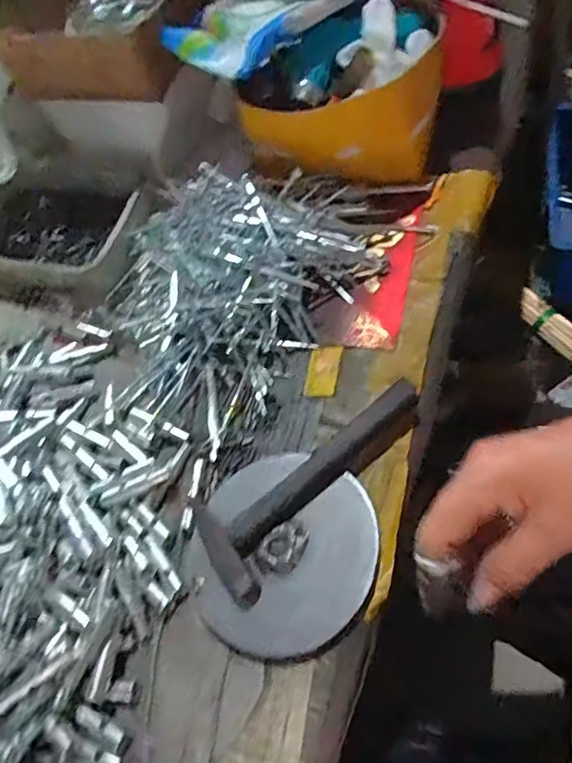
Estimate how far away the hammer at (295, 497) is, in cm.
37.2
